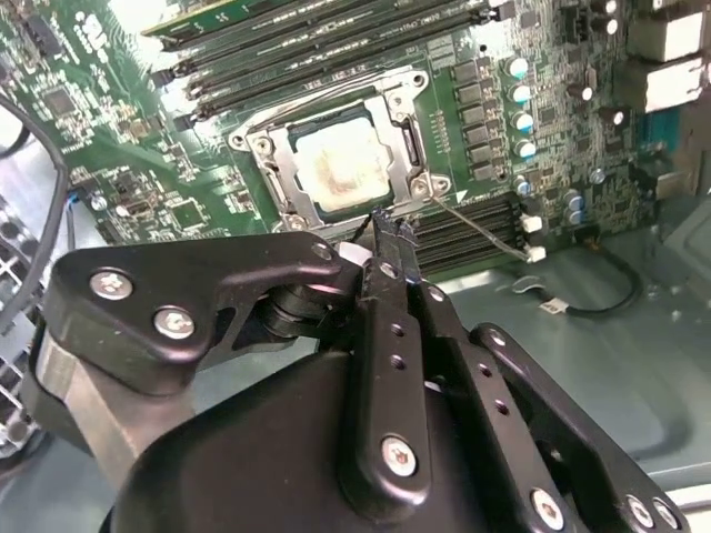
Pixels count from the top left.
7 inches: is the surface at (x=478, y=195) farther than that from the camera?
Answer:
Yes
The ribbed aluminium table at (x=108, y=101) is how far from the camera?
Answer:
I can't spot any ribbed aluminium table.
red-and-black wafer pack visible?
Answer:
No
